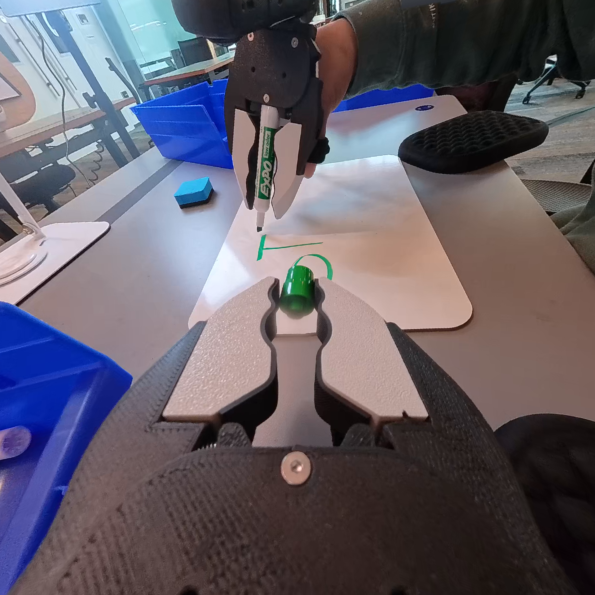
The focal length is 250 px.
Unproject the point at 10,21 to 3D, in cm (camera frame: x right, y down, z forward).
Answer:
(-376.4, -361.8, 327.3)

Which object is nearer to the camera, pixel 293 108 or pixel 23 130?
pixel 293 108

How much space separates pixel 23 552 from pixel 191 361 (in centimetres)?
10.3

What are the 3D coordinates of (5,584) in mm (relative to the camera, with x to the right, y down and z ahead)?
(-103, 101, 88)

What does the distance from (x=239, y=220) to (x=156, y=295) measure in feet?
0.468

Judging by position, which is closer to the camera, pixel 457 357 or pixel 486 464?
pixel 486 464

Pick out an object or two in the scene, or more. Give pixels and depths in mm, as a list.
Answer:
- whiteboard (402,257): 232 mm
- blue bin (187,129): 462 mm
- green marker cap (297,290): 123 mm
- green-and-white marker (265,174): 252 mm
- grey table (135,283): 281 mm
- blue eraser (193,191): 377 mm

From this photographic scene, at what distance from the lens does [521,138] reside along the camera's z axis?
31.5cm

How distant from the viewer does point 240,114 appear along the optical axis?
0.776 ft

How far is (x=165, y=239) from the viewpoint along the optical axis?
1.101ft

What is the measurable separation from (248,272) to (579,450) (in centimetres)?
24.7

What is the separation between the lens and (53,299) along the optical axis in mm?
288

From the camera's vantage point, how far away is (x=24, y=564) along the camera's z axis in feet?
0.303

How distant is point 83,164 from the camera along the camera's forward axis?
337.7cm

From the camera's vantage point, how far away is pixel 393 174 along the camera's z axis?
34.3cm

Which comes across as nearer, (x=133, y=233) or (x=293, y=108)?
(x=293, y=108)

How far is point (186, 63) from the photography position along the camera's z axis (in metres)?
3.982

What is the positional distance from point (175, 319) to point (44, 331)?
105 millimetres
